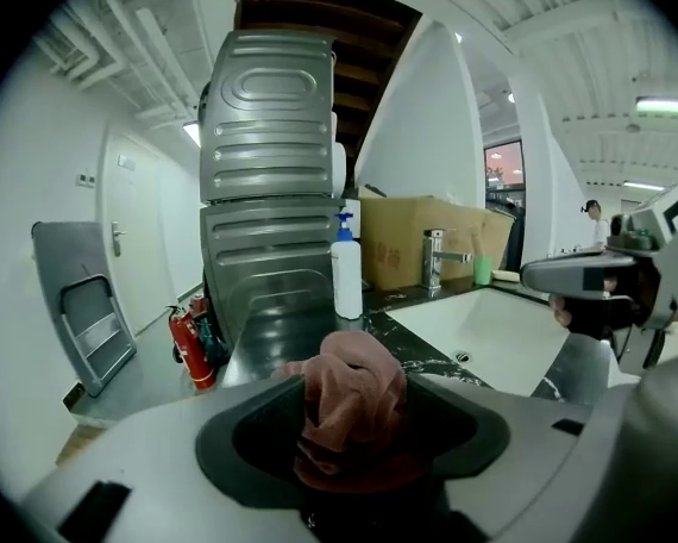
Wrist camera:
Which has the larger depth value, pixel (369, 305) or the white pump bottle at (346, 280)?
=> pixel (369, 305)
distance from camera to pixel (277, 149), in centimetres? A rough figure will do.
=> roughly 56 centimetres
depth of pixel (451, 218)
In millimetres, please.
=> roughly 507 millimetres
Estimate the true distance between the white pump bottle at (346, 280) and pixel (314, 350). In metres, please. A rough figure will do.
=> roughly 0.14 metres
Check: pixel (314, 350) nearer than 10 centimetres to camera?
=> no
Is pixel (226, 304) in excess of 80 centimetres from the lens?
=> no
